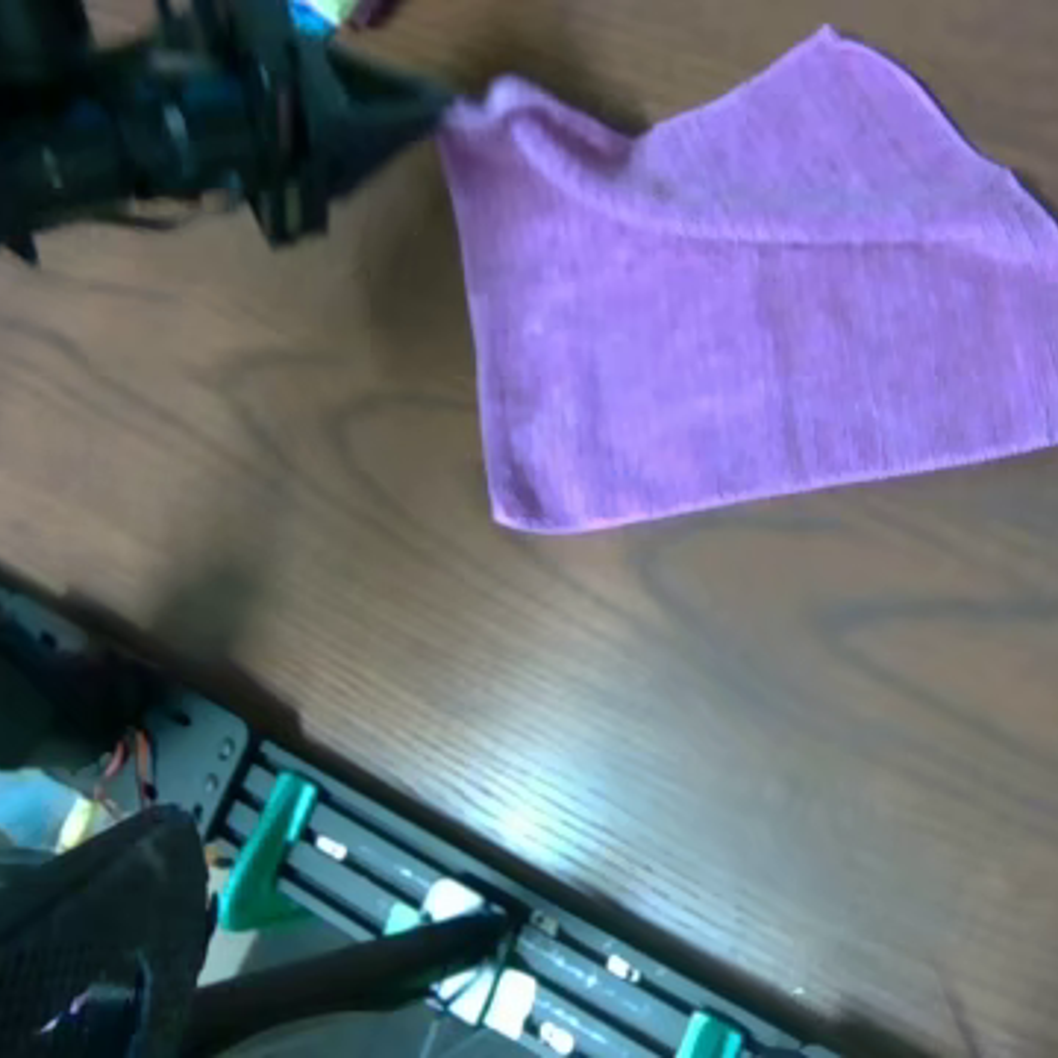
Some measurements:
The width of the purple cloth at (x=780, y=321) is 30.6 cm.
